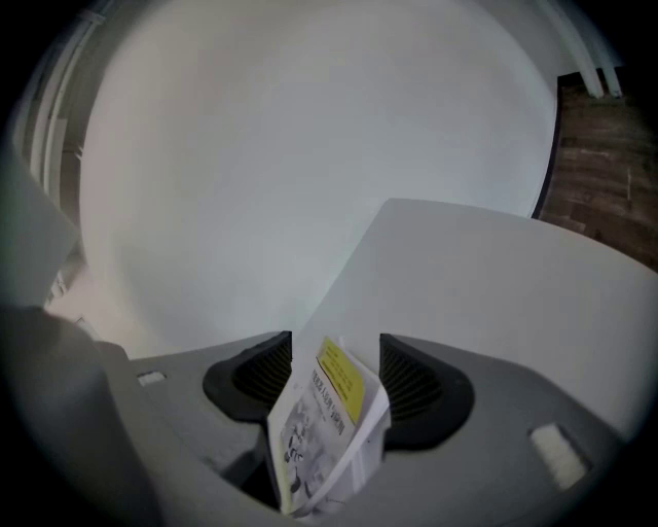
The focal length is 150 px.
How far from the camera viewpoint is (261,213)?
0.40 meters

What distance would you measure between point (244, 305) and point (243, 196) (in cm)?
39.4

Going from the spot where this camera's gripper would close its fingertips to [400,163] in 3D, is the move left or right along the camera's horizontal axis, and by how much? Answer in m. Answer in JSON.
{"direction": "right", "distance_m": 0.189}

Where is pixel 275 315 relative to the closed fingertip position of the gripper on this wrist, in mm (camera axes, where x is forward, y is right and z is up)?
(450, -207, -162)

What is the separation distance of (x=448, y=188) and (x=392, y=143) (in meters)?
0.21

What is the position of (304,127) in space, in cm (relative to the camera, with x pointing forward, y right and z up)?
(31.3, -6.4, 32.5)

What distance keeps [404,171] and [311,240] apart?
318mm

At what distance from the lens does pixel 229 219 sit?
1.331ft

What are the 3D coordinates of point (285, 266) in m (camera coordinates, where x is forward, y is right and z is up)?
(0.470, -0.141, -0.021)

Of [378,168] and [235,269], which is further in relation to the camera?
[235,269]

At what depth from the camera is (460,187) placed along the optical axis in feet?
1.21

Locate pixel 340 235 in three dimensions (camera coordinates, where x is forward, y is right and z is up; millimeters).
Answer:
(432, 28, 68)

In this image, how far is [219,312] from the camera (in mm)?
554

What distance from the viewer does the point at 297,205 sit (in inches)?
15.56

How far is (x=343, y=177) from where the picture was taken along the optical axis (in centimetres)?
36.8

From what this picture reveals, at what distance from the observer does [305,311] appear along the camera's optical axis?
546 mm

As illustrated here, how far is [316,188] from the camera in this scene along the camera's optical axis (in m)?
0.38

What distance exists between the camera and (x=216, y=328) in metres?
0.59

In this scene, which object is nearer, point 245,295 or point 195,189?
point 195,189

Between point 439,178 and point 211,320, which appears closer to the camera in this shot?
point 439,178

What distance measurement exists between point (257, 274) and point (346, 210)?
34.4cm

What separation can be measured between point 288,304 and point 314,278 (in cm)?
14.7

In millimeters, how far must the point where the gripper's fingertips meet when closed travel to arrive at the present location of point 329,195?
356

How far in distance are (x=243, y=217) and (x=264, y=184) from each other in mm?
114

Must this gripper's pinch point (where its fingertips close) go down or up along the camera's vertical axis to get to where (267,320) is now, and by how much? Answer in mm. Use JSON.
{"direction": "down", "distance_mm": 190}
